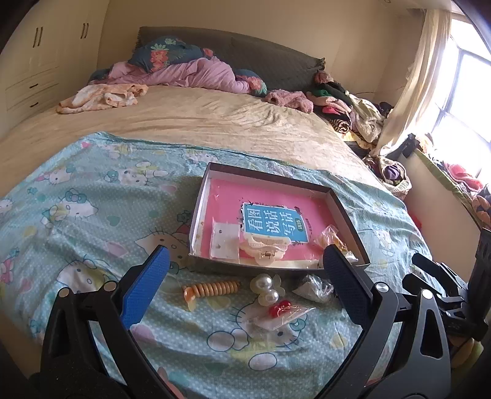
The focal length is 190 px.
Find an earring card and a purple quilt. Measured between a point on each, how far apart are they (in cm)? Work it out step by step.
Earring card: at (226, 242), depth: about 26.8 cm
Purple quilt: at (190, 71), depth: about 115.5 cm
Offset across the image: about 107.6 cm
Depth offset = 115.5 - 26.8 = 88.7 cm
Distance = sqrt(offset across the image^2 + depth offset^2) = sqrt(107.6^2 + 88.7^2) = 139.4 cm
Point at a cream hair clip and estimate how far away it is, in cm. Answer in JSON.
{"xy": [264, 249], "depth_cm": 25.7}
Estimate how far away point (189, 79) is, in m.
1.19
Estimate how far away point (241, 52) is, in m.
1.54
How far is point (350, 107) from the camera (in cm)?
153.4
